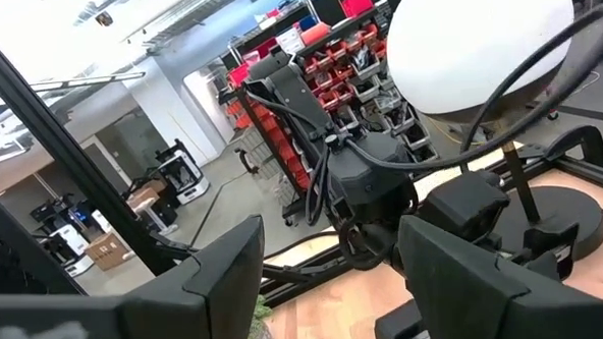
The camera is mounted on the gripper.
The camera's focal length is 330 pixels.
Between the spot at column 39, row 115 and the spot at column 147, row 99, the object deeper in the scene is the spot at column 147, row 99.
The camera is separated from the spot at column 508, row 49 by 34 cm.
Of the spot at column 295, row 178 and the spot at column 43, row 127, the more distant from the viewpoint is the spot at column 295, row 178.
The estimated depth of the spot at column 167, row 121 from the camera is 539 cm.
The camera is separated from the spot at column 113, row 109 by 510 cm.
